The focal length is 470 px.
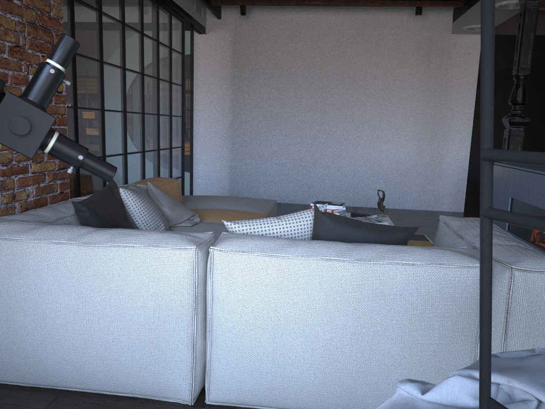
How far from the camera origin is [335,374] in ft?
5.71

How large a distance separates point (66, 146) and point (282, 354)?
140 centimetres

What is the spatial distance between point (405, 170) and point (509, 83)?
416 cm

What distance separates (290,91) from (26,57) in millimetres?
4575

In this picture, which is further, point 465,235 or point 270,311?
point 465,235

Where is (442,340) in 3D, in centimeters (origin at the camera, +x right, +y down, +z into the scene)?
(61, 48, 170)

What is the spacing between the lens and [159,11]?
4.93 m

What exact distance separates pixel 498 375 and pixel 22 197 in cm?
251

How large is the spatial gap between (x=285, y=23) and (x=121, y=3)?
9.96 feet

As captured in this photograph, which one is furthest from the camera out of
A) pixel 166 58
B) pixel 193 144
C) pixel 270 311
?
pixel 193 144

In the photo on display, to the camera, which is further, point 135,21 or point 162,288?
point 135,21

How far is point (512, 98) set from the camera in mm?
4622

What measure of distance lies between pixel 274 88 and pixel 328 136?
3.35ft

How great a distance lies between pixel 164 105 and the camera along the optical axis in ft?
17.2

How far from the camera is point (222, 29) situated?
6.67 m

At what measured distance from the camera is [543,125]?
303 inches

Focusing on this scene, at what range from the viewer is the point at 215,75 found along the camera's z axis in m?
6.79

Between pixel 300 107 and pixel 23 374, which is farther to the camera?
pixel 300 107

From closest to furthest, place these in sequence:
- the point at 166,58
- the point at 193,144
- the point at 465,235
the point at 465,235, the point at 166,58, the point at 193,144

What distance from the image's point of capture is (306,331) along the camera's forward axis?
173 centimetres

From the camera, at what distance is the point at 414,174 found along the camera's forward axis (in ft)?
22.0

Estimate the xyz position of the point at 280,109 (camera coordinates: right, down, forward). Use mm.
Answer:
(111, -1406, 6769)

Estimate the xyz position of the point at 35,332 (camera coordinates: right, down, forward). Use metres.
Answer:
(-0.93, 0.49, 1.85)
